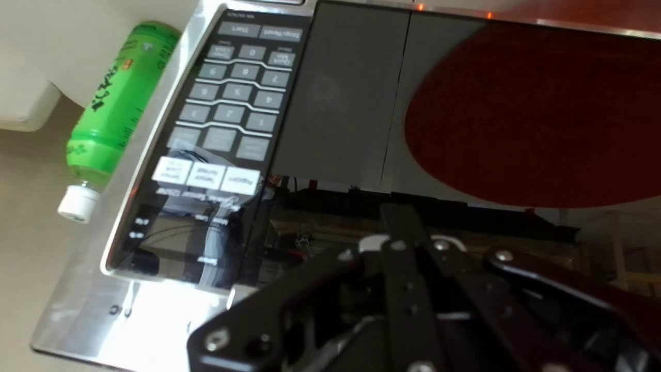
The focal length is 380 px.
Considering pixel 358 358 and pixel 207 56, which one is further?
pixel 207 56

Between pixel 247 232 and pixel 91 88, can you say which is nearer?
pixel 247 232

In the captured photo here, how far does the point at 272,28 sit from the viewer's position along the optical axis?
0.859 ft

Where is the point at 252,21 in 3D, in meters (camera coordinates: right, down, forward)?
(-0.055, -0.115, 0.265)

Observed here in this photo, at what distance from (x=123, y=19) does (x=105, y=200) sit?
28.6 cm

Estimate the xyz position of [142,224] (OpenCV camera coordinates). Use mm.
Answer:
(-97, 19, 194)

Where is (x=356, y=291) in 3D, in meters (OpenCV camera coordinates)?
(0.008, 0.033, 0.121)

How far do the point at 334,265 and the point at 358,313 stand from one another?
2.1cm

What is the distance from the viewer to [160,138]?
0.221 meters

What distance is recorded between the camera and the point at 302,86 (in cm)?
24.4

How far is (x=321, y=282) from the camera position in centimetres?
10.5

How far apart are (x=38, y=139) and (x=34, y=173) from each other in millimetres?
72

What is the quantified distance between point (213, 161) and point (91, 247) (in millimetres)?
73

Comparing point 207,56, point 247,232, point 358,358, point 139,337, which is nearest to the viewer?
point 358,358

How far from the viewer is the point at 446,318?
3.73 inches

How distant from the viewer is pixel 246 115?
8.93 inches

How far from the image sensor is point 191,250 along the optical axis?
0.186 meters

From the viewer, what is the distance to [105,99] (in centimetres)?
34.4

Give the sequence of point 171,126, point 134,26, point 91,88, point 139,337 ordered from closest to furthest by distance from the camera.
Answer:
point 139,337
point 171,126
point 134,26
point 91,88

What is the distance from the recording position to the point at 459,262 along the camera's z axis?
0.382 ft

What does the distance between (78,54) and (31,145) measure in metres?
0.421

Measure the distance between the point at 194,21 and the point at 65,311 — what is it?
20.2 centimetres

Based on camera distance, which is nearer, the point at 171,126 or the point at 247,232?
the point at 247,232
